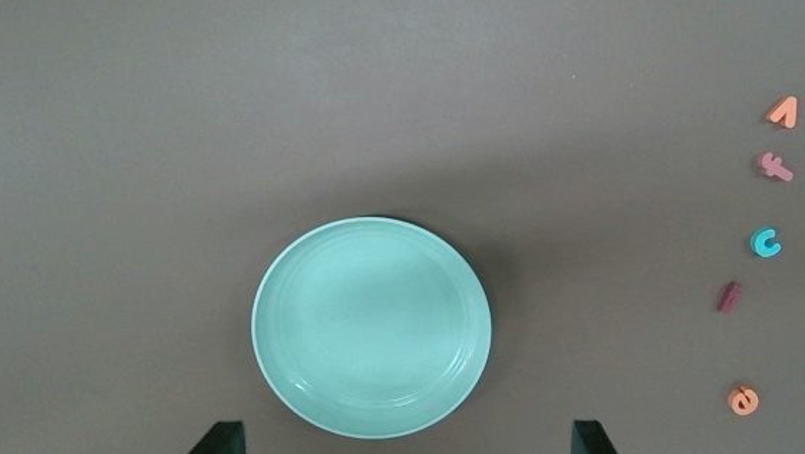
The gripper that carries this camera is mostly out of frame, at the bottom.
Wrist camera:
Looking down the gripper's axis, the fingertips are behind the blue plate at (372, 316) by 0.31 m.
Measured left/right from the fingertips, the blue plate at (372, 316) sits 0.05 m to the left.
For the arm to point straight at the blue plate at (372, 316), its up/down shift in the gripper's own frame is 0.05 m down.
